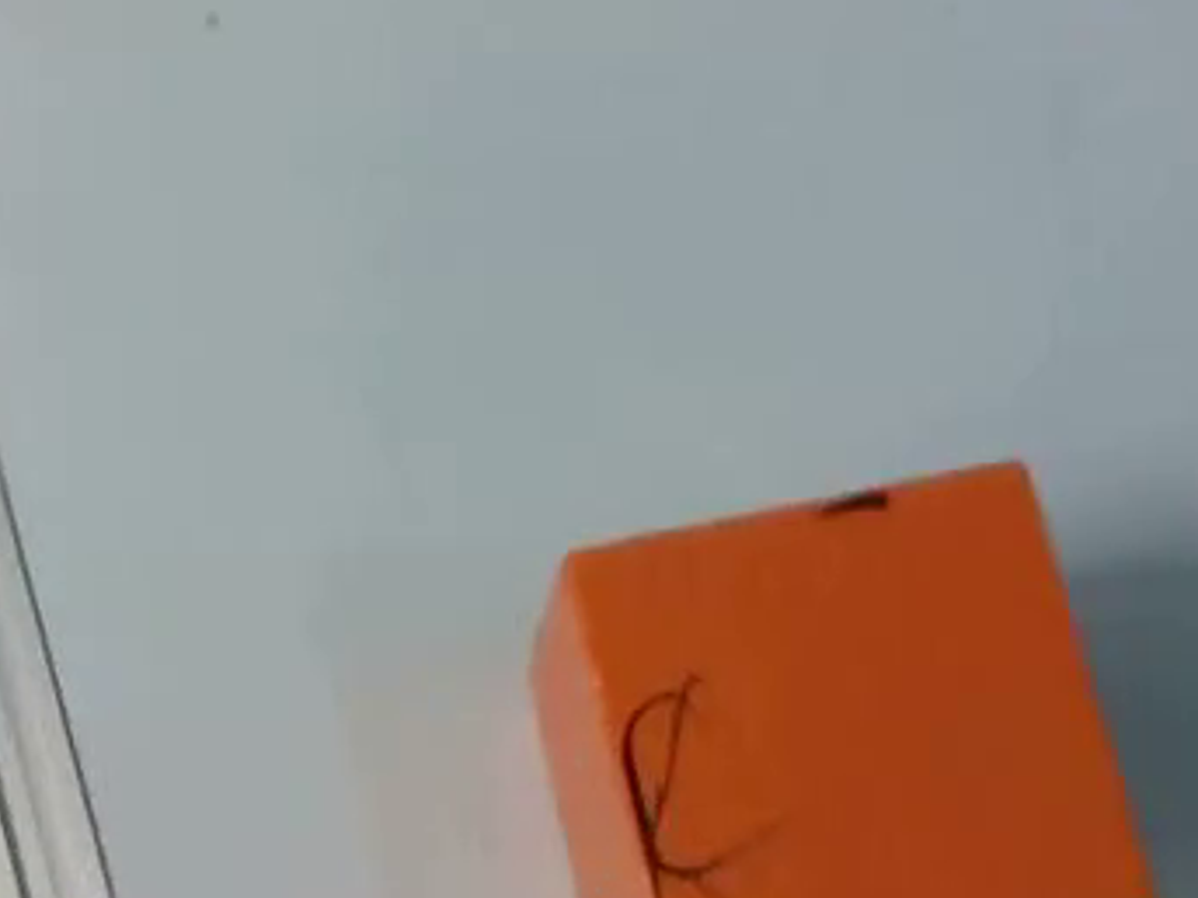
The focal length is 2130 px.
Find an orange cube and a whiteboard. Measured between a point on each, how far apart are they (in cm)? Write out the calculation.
Orange cube: pixel (844, 798), depth ~ 21.5 cm
Whiteboard: pixel (419, 241), depth ~ 28.8 cm
Difference in the image plane ~ 8.4 cm
Depth difference = 28.8 - 21.5 = 7.3 cm
Total distance = sqrt(difference in the image plane**2 + depth difference**2) = sqrt(8.4**2 + 7.3**2) = 11.1 cm
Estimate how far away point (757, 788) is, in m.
0.215
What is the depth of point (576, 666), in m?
0.228
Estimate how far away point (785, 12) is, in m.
0.298
